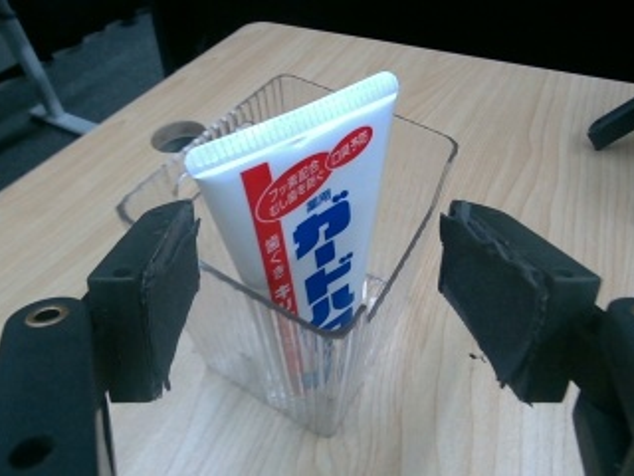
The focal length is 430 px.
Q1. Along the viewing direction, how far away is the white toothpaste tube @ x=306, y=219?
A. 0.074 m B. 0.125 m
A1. B

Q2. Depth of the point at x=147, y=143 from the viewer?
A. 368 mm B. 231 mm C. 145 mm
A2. A

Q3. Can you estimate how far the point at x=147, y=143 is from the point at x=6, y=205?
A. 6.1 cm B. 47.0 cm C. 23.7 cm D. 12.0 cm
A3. D

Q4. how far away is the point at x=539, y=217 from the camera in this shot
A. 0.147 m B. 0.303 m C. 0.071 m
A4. B

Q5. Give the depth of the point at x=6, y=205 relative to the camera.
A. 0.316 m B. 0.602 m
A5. A

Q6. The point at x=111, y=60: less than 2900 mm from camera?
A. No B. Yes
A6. B

